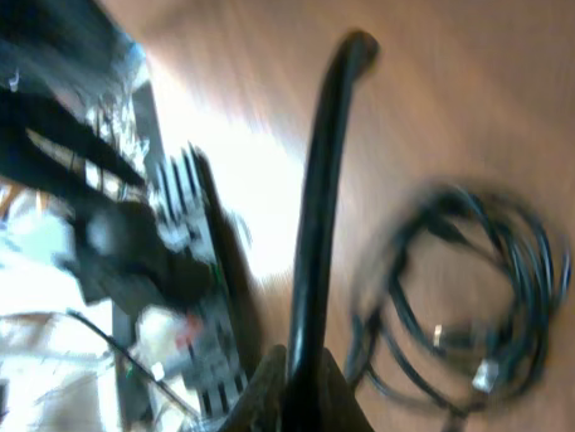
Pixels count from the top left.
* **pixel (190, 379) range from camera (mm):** 388
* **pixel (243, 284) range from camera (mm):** 435
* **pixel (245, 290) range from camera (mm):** 430
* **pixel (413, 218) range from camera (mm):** 355
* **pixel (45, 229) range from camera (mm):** 309
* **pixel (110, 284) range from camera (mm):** 319
